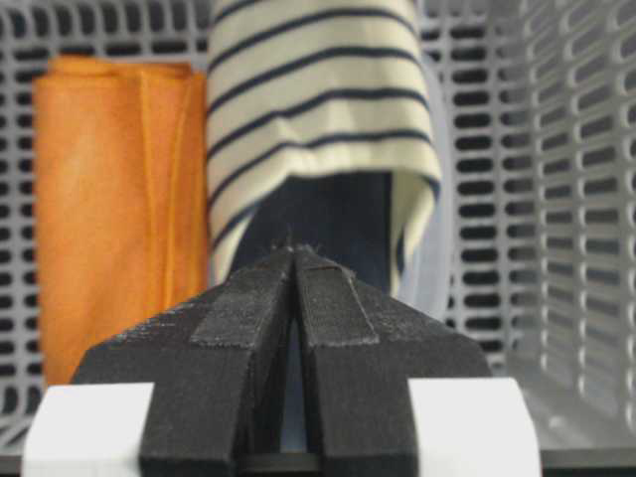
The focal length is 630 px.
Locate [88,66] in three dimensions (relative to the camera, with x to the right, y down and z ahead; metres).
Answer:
(-0.103, -0.080, 0.299)

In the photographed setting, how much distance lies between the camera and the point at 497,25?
34.6cm

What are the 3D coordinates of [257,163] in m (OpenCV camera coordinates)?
(-0.020, -0.029, 0.256)

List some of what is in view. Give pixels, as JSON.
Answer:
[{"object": "basket walls", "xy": [566, 149]}, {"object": "slipper", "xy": [318, 110]}]

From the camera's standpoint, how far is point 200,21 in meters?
0.331

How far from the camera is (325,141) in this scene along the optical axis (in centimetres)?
25.3

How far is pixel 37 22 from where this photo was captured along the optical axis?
332mm

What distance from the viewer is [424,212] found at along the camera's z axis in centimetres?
26.7

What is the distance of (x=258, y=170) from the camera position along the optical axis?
0.835 ft

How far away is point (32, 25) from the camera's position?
33.1 centimetres

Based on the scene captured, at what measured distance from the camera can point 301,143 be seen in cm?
25.5

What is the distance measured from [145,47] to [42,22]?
5.7cm

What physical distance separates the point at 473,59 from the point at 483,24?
0.066 feet
